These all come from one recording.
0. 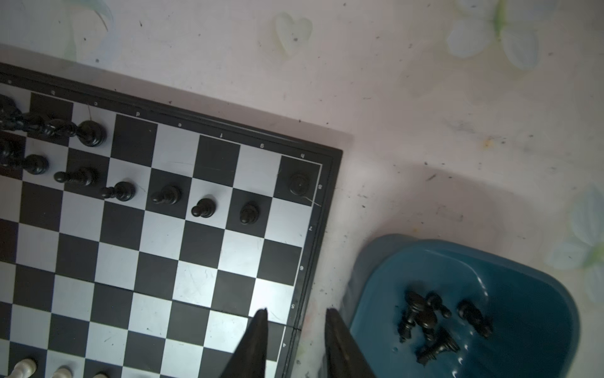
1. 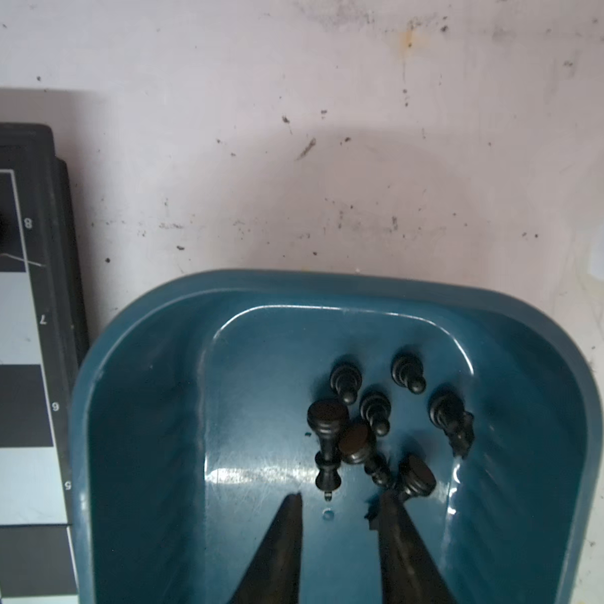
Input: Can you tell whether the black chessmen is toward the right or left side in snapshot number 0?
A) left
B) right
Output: A
